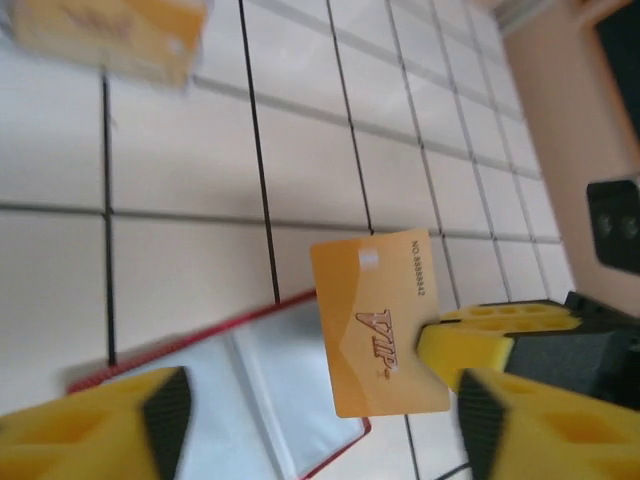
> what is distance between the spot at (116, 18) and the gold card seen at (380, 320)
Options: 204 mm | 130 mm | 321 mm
204 mm
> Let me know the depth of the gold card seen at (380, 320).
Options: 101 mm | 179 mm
179 mm
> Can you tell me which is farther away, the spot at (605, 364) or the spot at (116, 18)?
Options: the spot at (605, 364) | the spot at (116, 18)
the spot at (116, 18)
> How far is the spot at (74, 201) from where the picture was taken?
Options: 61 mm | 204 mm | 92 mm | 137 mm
204 mm
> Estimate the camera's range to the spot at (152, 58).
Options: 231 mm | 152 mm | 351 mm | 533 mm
231 mm
